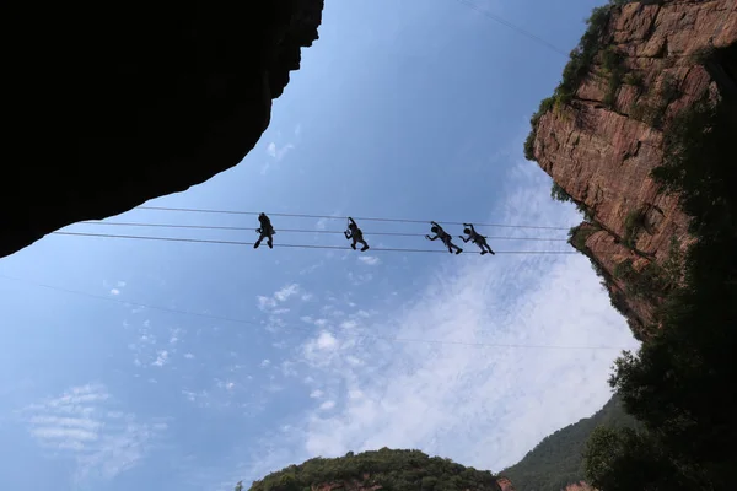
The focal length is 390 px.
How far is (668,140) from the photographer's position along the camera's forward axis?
64.3 feet

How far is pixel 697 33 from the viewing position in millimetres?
20219

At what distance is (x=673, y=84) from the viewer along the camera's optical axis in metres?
20.6

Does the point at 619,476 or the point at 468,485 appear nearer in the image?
the point at 619,476

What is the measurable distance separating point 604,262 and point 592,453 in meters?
12.3

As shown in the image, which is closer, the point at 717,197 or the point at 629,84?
the point at 717,197

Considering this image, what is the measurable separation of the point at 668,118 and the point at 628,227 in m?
6.25

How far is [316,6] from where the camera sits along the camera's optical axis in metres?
14.0

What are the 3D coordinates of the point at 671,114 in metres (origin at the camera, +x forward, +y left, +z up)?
(20.61, -15.99, 6.91)

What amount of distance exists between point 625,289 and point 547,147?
503 inches

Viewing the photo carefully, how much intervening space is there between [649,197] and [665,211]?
1.41 metres

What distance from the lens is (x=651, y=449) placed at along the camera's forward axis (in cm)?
1788

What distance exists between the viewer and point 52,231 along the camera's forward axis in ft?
35.8

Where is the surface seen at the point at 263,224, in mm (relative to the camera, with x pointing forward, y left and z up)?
(17484, 4705, 963)

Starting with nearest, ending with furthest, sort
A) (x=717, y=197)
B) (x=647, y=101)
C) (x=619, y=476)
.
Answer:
(x=717, y=197) → (x=619, y=476) → (x=647, y=101)

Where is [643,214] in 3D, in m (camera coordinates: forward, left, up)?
(22.56, -15.87, 1.81)

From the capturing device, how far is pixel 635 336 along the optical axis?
1152 inches

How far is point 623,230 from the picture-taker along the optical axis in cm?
2389

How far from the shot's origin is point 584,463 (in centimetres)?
2641

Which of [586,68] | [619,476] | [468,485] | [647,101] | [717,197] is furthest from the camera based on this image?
[468,485]

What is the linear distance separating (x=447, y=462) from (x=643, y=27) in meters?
68.1

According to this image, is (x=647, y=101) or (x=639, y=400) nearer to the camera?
(x=639, y=400)

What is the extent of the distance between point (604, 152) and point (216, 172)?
24049mm
